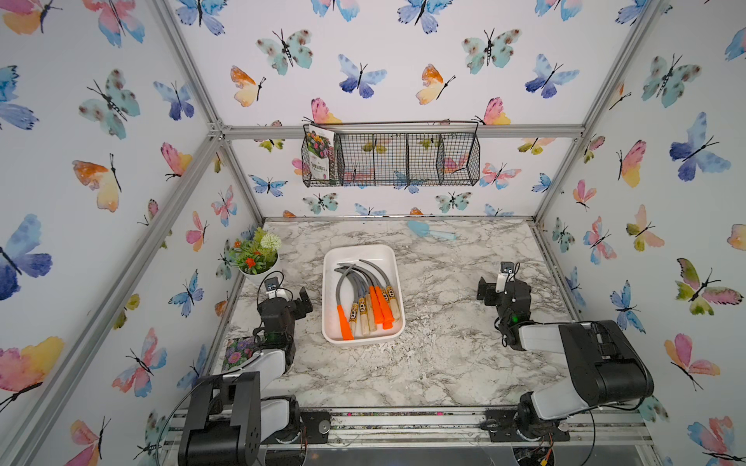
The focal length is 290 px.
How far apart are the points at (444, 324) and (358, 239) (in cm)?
46.5
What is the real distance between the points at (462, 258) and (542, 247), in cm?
34.2
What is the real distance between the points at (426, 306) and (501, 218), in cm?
55.8
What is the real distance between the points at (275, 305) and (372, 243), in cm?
52.7
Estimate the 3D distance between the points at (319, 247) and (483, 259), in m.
0.63
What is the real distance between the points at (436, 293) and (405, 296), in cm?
11.1
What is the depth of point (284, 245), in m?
1.14
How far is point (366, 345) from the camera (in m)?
0.89
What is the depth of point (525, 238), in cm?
117.2
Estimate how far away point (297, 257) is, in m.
1.12
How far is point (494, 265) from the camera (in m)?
1.09
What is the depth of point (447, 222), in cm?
122.8
